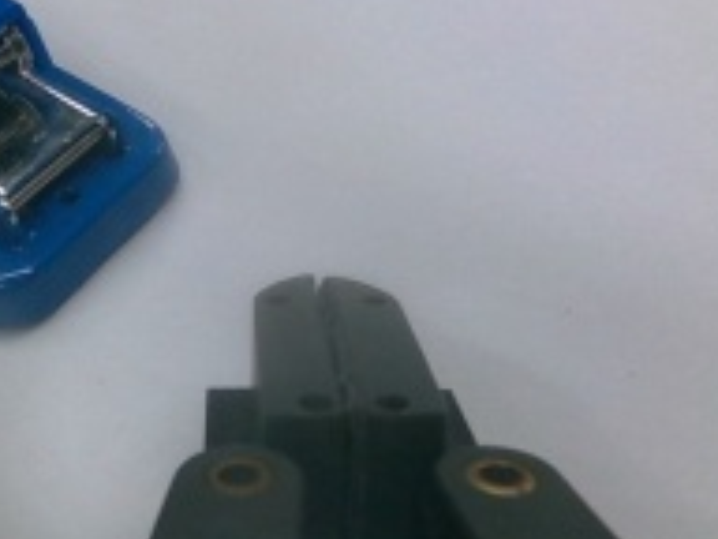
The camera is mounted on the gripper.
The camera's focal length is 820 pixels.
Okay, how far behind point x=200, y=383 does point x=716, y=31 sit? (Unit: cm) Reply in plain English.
7.3 centimetres more distance.
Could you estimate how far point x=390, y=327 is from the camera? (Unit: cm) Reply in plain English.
That's 9.0 centimetres.
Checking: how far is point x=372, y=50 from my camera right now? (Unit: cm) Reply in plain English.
About 18.2 centimetres from the camera.
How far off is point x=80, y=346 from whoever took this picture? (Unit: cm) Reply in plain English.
Somewhere near 12.7 centimetres.
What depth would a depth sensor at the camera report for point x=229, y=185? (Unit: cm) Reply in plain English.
About 15.3 centimetres.
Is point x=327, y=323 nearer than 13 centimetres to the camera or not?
yep
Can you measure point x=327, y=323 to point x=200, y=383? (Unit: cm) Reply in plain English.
Around 4.3 centimetres, point to point.
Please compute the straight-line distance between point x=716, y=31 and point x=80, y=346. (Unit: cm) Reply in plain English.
About 15.8 centimetres apart.
